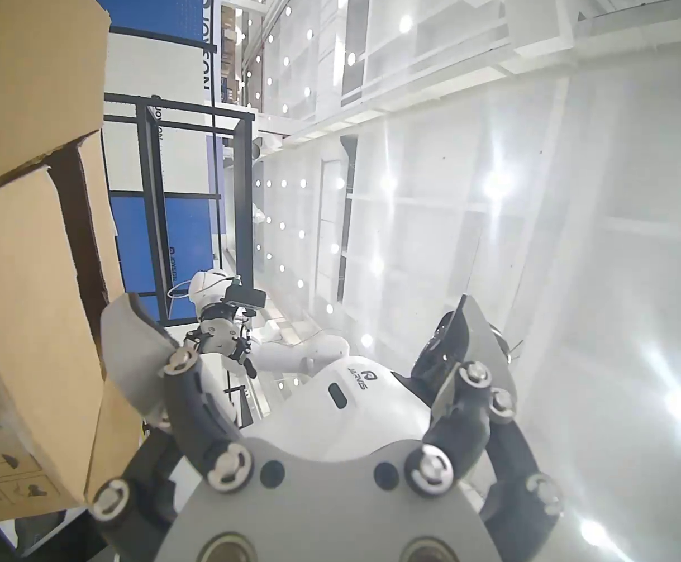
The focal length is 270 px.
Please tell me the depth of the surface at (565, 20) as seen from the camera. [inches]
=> It's 108.5 in away.
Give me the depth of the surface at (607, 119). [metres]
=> 2.538 m or so.
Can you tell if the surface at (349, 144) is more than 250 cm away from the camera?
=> Yes
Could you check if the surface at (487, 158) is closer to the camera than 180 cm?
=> No
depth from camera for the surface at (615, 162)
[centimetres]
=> Roughly 249.1 cm from the viewpoint.
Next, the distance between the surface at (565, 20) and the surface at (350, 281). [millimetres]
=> Straight line: 4736 mm.
